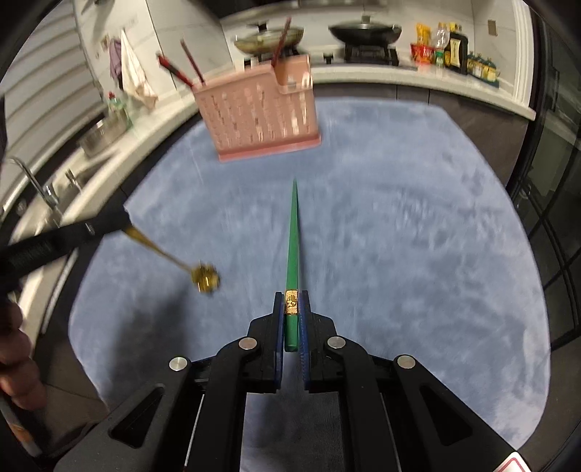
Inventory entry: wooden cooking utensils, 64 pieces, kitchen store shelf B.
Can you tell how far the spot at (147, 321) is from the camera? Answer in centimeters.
Close to 20.9 centimeters.

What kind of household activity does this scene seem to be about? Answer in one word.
Cooking

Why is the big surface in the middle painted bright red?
It isn't red; the big surface in the middle is a mottled blue-grey.

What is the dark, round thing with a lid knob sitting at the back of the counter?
A lidded pan

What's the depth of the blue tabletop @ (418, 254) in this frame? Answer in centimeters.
Estimated at 19.8 centimeters.

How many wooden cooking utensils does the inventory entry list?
64 pieces

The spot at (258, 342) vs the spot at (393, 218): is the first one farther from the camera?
No

